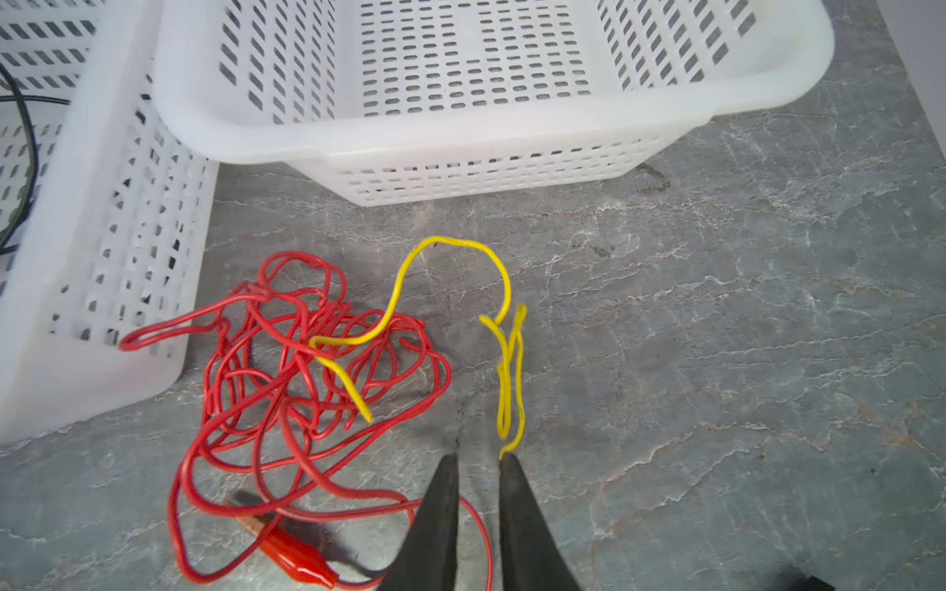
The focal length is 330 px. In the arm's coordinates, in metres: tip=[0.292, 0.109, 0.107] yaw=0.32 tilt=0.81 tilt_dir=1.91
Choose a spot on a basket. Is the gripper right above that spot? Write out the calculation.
Basket: pixel (412, 99)
Spot straight below the gripper: (476, 441)
Offset right in the picture ≈ -0.048 m
Offset up in the picture ≈ 0.218 m
Picture right, in the arm's axes = (cos(yaw), sin(yaw)) = (cos(0.32), sin(0.32)) = (0.949, 0.315)
Picture up, in the arm's axes = (-sin(yaw), cos(yaw)) = (-0.315, 0.949)
Move = offset right * picture right + offset up * picture up = -0.048 * (0.949, 0.315) + 0.218 * (-0.315, 0.949) = (-0.114, 0.192) m
Target = tip + move = (0.292, 0.109) + (-0.114, 0.192) = (0.178, 0.301) m
Distance to move = sqrt((-0.114)^2 + 0.192^2) = 0.223 m
Lined up (within 0.02 m)? 0.223 >= 0.02, so no
